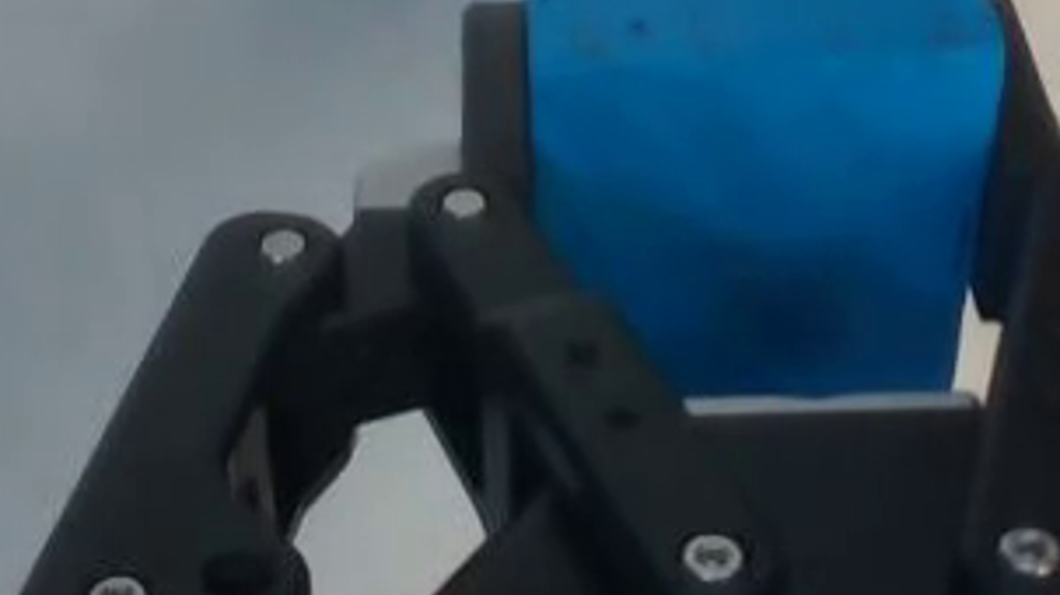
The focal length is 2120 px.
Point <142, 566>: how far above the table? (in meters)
0.209 meters
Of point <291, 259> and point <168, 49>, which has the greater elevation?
point <291, 259>
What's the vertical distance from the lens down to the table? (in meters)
0.327 meters
